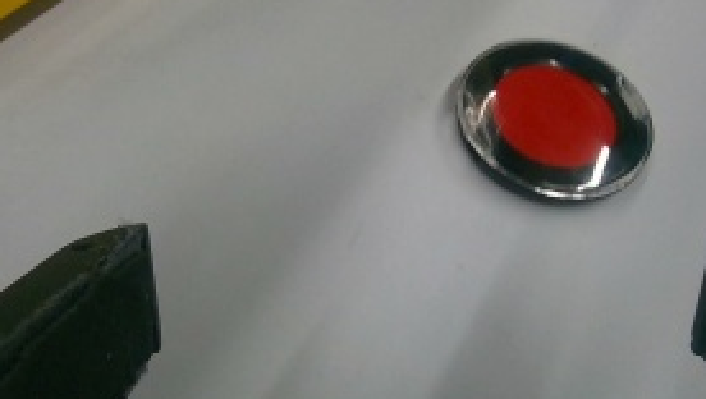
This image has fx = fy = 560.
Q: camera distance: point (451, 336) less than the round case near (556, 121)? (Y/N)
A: Y
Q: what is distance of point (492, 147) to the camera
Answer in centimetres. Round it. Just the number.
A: 17
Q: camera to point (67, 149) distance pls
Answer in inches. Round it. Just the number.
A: 7
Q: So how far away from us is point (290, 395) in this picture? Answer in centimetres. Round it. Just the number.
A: 13
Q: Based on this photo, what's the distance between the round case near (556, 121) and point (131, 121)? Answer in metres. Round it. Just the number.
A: 0.13
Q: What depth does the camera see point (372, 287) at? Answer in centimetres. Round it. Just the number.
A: 15
